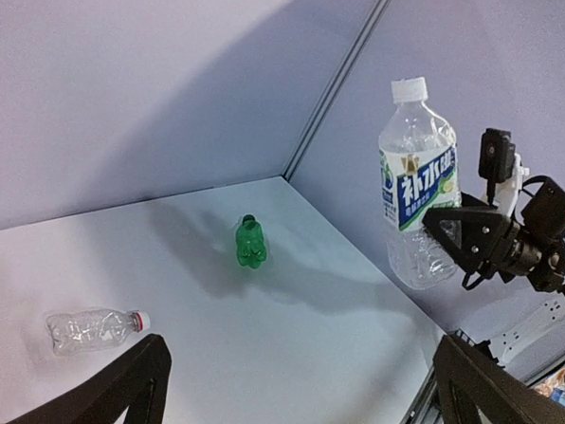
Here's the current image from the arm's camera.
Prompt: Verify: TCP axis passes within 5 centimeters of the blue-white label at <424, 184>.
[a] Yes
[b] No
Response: b

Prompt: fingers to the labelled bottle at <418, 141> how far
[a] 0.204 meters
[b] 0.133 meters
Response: a

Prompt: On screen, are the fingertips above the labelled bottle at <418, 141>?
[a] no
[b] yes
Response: a

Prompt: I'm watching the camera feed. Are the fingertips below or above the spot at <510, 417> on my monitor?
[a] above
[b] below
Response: a

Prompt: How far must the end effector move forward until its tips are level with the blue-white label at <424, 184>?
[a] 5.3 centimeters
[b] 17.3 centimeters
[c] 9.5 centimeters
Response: b

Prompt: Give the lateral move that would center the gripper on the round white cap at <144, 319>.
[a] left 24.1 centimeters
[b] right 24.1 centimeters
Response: a

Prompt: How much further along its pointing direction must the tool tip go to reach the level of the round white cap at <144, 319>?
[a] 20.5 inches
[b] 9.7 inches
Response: b

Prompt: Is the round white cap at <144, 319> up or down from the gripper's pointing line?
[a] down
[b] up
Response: a

